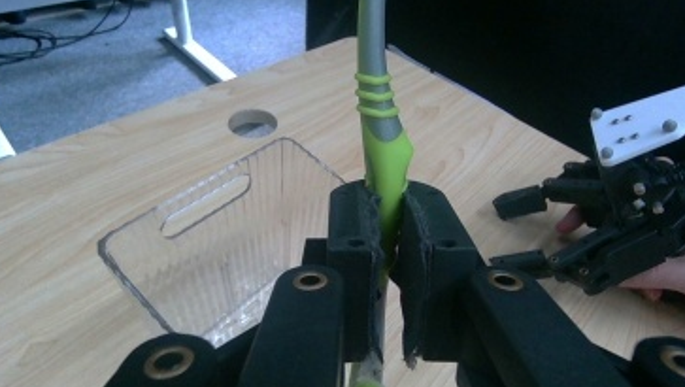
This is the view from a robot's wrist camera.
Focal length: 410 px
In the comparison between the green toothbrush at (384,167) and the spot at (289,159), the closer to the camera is the green toothbrush at (384,167).
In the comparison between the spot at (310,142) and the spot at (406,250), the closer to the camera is the spot at (406,250).
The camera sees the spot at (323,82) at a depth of fifty centimetres.
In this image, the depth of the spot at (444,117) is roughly forty-seven centimetres.
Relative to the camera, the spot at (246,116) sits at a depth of forty-four centimetres.
